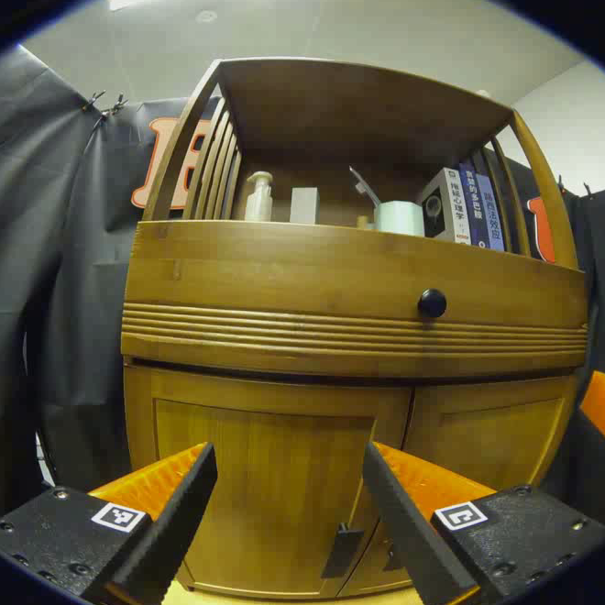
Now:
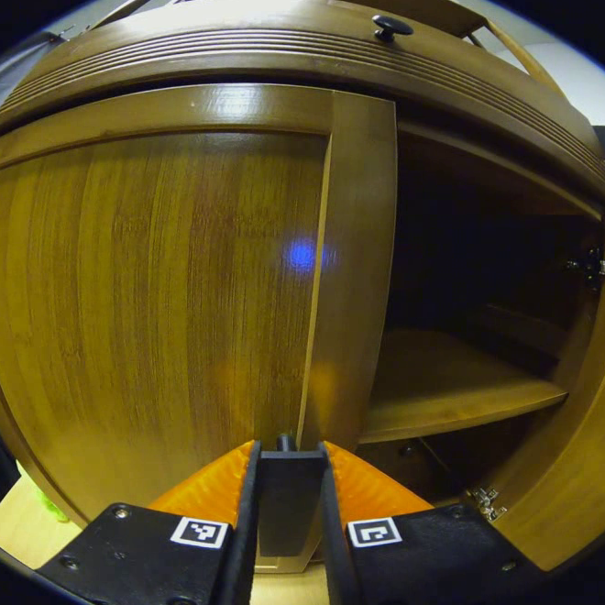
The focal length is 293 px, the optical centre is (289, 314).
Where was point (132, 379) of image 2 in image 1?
[275, 511]
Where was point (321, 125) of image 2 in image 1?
[370, 413]
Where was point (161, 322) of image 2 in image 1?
[295, 492]
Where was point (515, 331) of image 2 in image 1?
hidden
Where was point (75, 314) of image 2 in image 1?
[247, 488]
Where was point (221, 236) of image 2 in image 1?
[326, 463]
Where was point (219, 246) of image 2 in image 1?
[325, 466]
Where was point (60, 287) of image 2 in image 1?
[238, 477]
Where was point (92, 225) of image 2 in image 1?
[260, 455]
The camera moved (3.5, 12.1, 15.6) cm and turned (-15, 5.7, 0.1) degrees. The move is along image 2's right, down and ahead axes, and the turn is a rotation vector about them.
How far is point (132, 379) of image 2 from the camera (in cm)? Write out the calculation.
In image 1: (275, 511)
Lens distortion: too large to triangulate
Depth by eye ≈ 12.2 cm
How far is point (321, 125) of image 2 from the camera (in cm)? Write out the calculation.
In image 1: (370, 413)
Lens distortion: too large to triangulate
Depth by eye ≈ 9.7 cm
